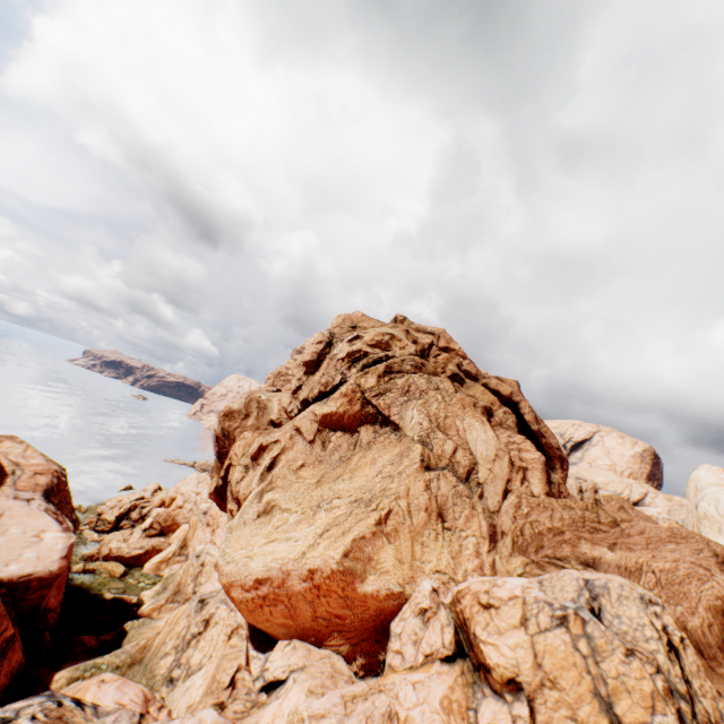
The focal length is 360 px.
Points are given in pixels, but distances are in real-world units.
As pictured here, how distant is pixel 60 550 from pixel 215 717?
19398mm

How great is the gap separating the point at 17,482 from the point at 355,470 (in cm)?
2503

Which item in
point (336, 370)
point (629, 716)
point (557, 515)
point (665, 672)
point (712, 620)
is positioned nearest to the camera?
point (629, 716)

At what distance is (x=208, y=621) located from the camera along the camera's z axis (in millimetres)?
22359

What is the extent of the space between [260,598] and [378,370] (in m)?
17.5

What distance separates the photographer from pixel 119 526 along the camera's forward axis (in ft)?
171

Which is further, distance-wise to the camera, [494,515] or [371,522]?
[494,515]

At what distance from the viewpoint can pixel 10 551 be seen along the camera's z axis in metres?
22.3

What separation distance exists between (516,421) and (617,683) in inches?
915

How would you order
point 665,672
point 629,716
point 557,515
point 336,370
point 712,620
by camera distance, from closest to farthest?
1. point 629,716
2. point 665,672
3. point 712,620
4. point 557,515
5. point 336,370

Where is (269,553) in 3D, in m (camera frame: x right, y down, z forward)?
(-5.43, 11.29, 21.31)

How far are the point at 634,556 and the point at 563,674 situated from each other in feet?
27.5

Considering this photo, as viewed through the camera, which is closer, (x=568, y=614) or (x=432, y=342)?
(x=568, y=614)

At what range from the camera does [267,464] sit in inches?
1053

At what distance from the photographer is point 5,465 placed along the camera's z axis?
89.9ft

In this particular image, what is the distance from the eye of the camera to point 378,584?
2052 centimetres

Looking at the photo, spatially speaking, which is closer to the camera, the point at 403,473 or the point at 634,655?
the point at 634,655

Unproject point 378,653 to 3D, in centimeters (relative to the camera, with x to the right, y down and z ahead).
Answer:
(93, 1656, 2058)

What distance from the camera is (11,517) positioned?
24031 millimetres

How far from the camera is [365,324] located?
36719 mm

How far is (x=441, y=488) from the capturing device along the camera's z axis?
24.9 meters

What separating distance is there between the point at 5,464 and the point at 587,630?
128ft

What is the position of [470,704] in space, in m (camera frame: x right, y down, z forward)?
(4.67, 14.78, 15.63)
